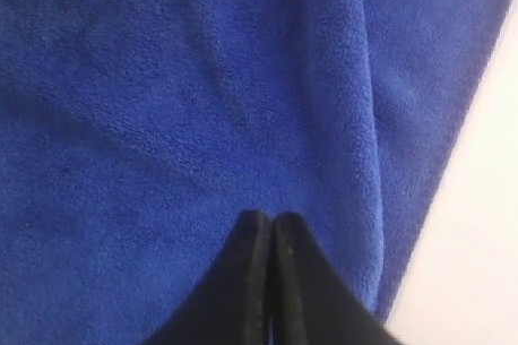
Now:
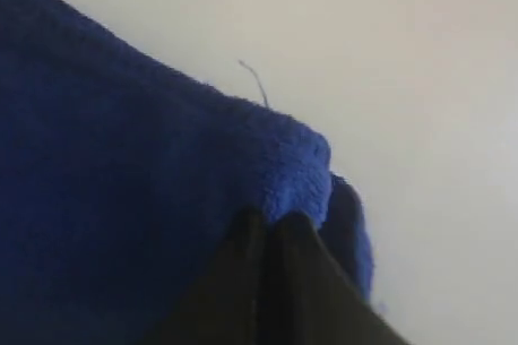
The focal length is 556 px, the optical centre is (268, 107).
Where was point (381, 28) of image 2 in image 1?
out of view
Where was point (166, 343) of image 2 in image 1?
on the gripper
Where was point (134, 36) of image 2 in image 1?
out of view
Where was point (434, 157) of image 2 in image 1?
out of view
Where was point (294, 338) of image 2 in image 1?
on the gripper
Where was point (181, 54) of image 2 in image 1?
out of view
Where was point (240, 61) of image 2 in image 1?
out of view
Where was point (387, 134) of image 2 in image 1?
out of view
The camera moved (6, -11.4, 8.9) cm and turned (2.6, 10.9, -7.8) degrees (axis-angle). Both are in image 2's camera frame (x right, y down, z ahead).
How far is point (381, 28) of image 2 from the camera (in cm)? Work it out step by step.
Match in image 1: out of view, so can't triangulate
Depth ≈ 18.4 cm
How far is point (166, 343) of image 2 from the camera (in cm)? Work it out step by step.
Match in image 1: it moves with the camera, so can't triangulate
Depth ≈ 7.0 cm
